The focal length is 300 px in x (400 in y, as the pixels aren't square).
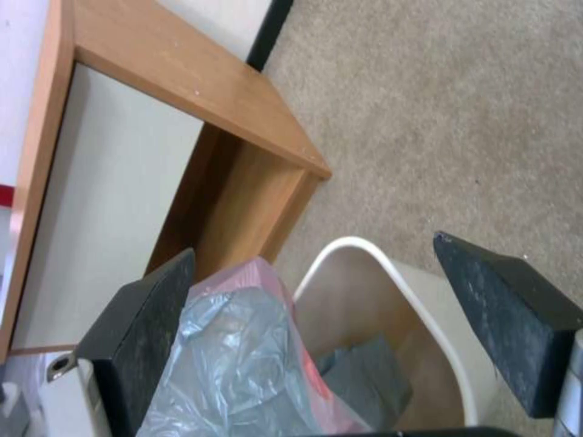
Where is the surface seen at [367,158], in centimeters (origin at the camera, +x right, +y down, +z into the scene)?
(13.7, -8.2, 55.1)

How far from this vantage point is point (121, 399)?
0.237 feet

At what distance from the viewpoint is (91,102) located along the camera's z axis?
331 mm

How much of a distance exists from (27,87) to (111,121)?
0.400 meters

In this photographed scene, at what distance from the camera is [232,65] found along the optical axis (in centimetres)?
65.1

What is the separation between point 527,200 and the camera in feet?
1.229

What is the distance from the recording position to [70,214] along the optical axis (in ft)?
1.262

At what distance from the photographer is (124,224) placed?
1.430ft

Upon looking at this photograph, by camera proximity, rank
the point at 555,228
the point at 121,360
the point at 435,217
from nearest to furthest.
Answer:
1. the point at 121,360
2. the point at 555,228
3. the point at 435,217

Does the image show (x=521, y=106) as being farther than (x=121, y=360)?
Yes

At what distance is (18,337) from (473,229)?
0.667 meters

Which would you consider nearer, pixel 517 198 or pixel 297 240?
pixel 517 198

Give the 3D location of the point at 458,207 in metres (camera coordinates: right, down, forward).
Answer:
(0.239, -0.009, 0.427)

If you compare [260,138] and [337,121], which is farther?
[337,121]

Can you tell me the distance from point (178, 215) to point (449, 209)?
702mm

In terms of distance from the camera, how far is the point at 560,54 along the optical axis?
37.4 cm

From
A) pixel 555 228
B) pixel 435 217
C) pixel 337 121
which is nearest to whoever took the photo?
pixel 555 228

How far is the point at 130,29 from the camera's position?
41.4 centimetres

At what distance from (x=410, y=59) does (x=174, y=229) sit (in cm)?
67.4

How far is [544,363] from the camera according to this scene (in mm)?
72

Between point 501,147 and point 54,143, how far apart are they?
55.4cm

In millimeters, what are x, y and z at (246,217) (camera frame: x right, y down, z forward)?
(-106, 1, 666)
